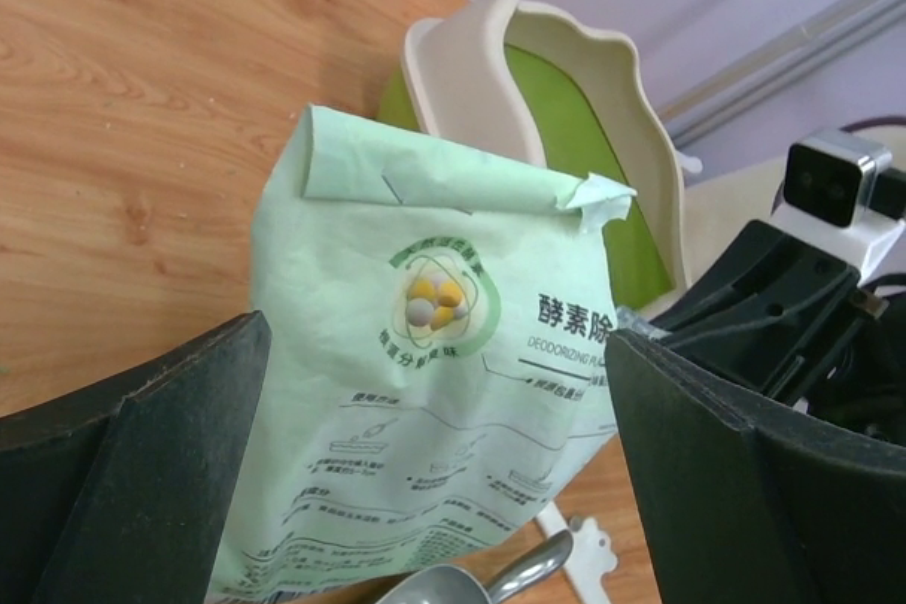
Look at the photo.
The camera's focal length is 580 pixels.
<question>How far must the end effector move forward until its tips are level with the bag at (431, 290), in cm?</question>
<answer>Estimated 3.0 centimeters.</answer>
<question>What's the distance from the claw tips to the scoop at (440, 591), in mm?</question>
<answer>Approximately 269 millimeters.</answer>
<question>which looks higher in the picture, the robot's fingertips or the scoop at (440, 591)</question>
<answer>In the picture, the robot's fingertips appear higher than the scoop at (440, 591).</answer>
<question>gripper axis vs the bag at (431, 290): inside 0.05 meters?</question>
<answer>yes</answer>
